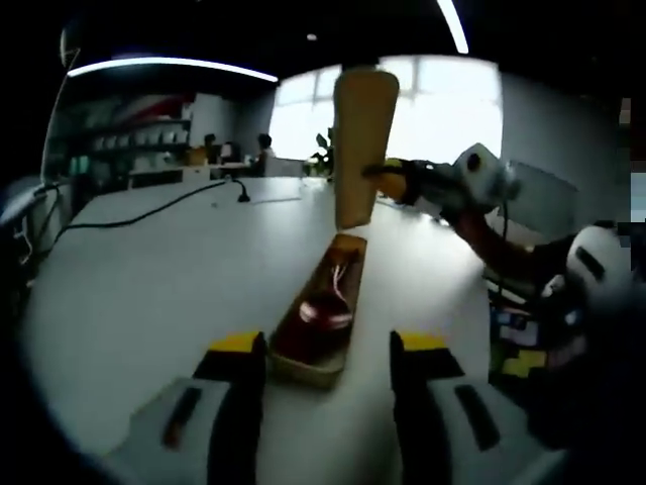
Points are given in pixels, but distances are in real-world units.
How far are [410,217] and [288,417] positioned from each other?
0.68m

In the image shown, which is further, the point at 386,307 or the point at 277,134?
the point at 277,134

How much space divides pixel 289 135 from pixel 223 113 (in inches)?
90.29

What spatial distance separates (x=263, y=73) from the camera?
10.051ft

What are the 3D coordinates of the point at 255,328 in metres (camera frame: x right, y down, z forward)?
(-0.059, 0.072, 0.151)

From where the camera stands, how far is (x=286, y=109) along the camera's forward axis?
11.879 feet

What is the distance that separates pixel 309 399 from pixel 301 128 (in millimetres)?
4026

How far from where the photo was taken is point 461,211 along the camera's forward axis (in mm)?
225

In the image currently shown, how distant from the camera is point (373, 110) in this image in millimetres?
151

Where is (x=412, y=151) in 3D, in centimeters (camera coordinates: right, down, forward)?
(107.6, -113.5, 241.1)

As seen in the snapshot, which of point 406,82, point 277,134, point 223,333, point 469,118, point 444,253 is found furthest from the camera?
point 277,134

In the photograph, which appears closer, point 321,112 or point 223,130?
point 321,112

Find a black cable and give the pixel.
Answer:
[154,210]

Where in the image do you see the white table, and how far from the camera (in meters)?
(152, 284), 0.163 meters

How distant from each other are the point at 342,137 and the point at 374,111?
0.04 m

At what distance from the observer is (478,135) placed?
5.924 ft

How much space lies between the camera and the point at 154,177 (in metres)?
2.47

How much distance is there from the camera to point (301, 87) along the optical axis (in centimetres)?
328.2

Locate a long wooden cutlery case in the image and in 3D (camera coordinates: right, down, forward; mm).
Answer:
[321, 356], at (-4, 65, 104)

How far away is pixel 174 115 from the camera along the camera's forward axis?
323.7 centimetres
